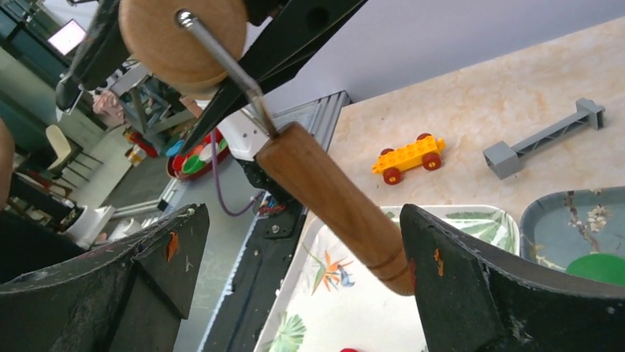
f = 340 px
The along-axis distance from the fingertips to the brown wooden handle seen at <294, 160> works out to 2.4 cm.
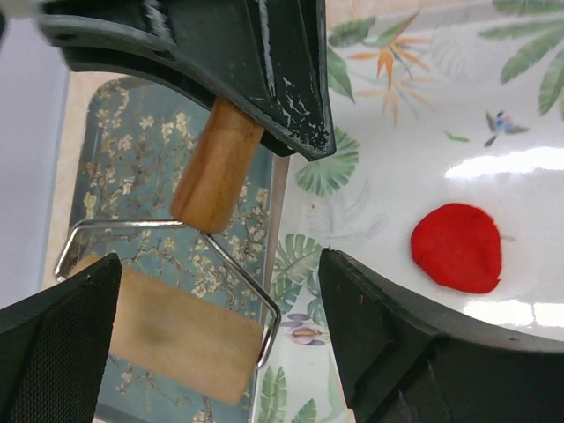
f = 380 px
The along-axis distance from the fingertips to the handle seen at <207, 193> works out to 3.0 cm.
